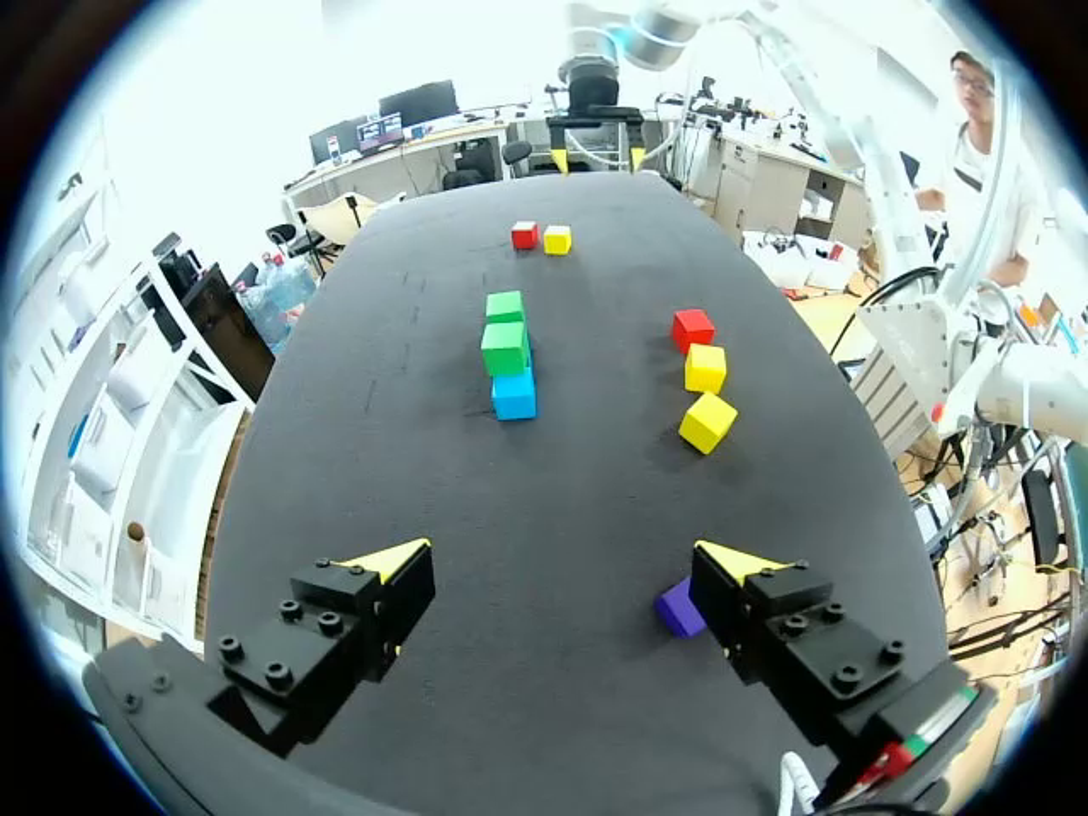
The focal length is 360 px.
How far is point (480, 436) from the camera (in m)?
0.28
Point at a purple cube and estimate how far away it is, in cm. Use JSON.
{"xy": [674, 604], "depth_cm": 17.3}
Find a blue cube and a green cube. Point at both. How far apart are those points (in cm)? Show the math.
Blue cube: pixel (512, 391), depth ≈ 26.8 cm
Green cube: pixel (504, 344), depth ≈ 25.8 cm
Difference across the image ≈ 3.5 cm
Depth difference = 26.8 − 25.8 = 1.0 cm
Total distance = √(difference across the image² + depth difference²) = √(3.5² + 1.0²) = 3.6 cm
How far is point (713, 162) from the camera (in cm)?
183.0
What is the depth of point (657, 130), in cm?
206.6
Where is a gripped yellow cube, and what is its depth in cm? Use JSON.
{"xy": [556, 237], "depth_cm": 42.9}
